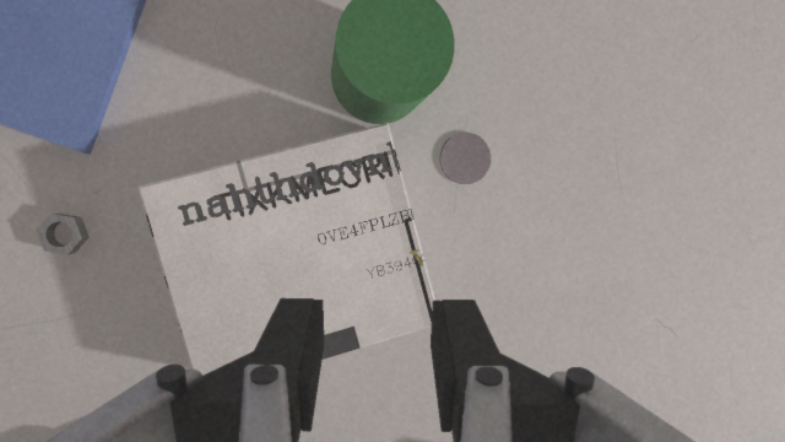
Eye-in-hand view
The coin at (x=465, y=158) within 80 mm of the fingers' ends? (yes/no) No
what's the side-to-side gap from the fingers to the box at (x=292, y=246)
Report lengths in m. That's 0.028 m left.
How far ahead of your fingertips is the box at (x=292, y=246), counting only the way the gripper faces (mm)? Estimated 64 mm.
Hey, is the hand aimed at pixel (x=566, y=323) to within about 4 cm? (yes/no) No
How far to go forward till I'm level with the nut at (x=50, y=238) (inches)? Roughly 3.0 in ahead of the tips.
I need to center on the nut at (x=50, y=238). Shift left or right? Left, that's it.
